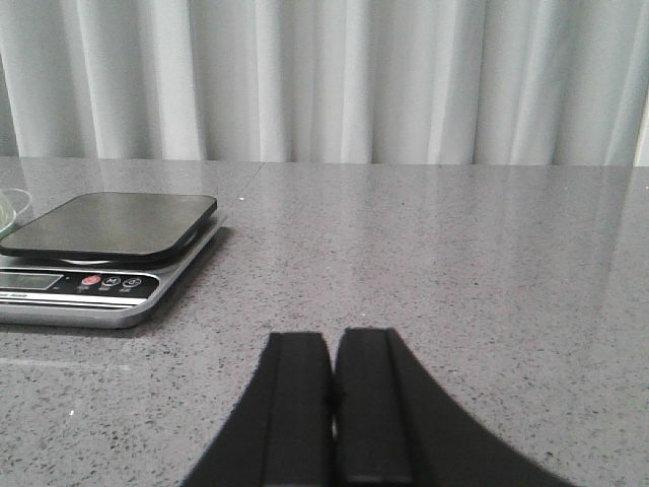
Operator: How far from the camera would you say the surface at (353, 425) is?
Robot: 7.9cm
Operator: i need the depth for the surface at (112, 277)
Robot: 34.9cm
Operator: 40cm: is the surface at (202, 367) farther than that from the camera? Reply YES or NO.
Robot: NO
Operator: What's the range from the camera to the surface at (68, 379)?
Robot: 28.0cm
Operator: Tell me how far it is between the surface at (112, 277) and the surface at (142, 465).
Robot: 15.9cm
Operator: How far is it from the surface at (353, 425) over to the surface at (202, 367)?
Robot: 22.9cm
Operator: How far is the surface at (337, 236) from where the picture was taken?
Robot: 48.7cm
